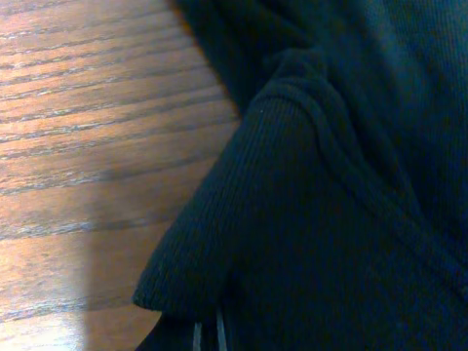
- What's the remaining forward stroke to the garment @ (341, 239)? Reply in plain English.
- The fingertips would come level with the garment @ (341, 239) after a forward move of 1.9 centimeters.
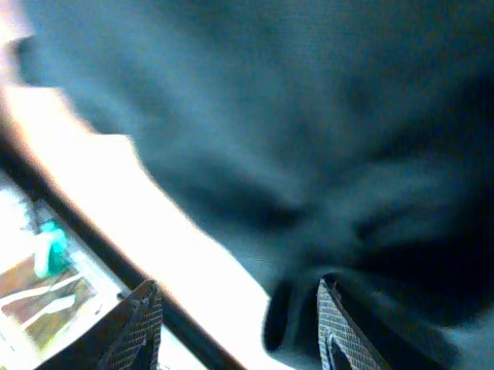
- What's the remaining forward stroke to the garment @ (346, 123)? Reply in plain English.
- The fingertips would come level with the garment @ (346, 123) after a forward move of 2.4 centimeters.
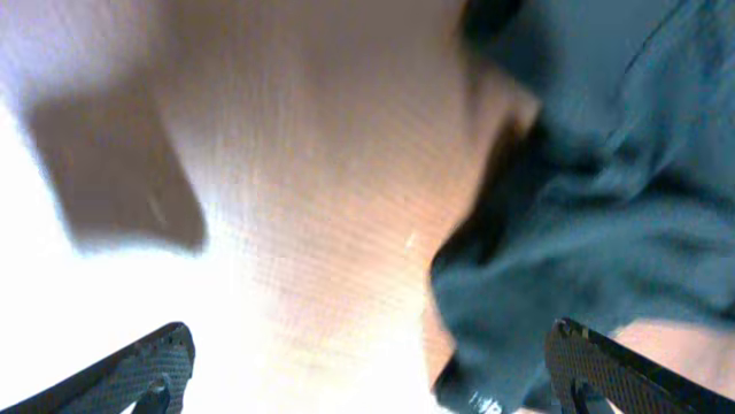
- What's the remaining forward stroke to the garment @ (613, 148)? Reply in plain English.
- The fingertips would come level with the garment @ (613, 148) after a forward move of 10.1 centimeters.
